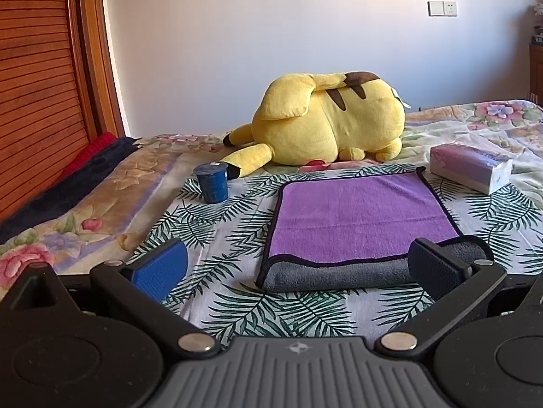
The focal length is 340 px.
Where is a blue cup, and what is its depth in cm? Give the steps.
Position in the image: (210, 174)
Opposite edges: (198, 182), (227, 182)
Size in the image = 227 - 198 = 29 px
True size ≈ 5.6 cm
Depth = focal length · true size / size in the image = 340 · 5.6 / 29 = 65.7 cm
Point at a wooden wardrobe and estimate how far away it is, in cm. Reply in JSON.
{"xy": [11, 114], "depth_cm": 57.7}
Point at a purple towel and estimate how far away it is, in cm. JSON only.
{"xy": [336, 234], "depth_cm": 50.6}
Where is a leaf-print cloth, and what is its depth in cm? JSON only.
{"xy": [218, 297], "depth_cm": 38.9}
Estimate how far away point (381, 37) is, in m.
1.722
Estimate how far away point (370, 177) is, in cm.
68.4
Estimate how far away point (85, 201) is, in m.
0.652
